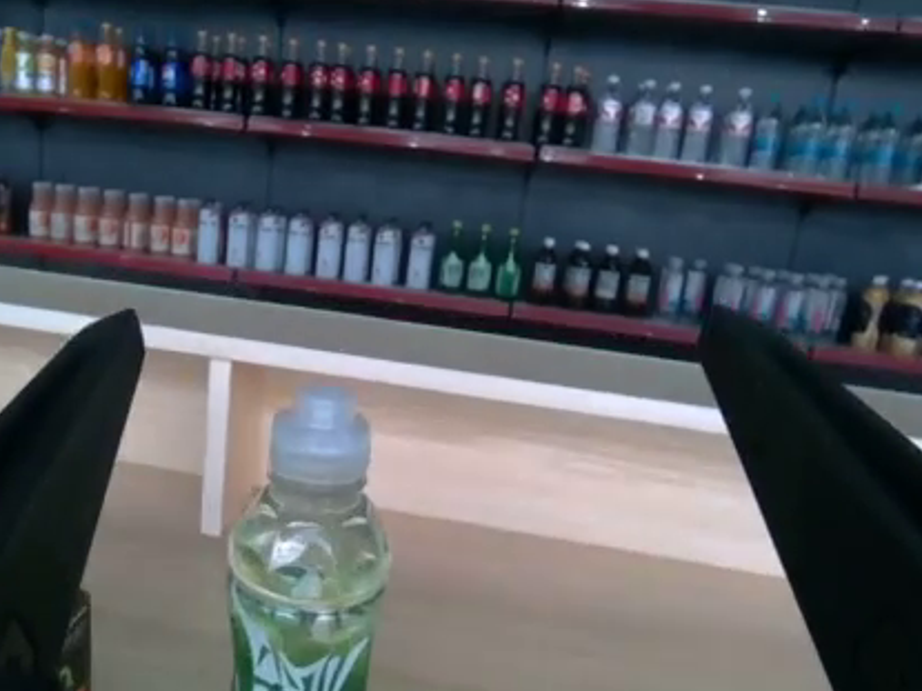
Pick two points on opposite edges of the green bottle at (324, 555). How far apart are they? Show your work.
Actual size ≈ 5.6 cm
Edges: (227, 555), (389, 555)
Size in the image = 389 - 227 = 162 px
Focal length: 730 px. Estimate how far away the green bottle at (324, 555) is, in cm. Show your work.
Depth = focal length * actual size / size in the image = 730 * 5.6 / 162 = 25.2 cm
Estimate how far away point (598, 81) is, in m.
2.01
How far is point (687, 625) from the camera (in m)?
0.55
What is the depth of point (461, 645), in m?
0.50
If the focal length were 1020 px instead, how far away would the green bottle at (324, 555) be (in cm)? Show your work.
Depth = focal length * actual size / size in the image = 1020 * 5.6 / 162 = 35.3 cm
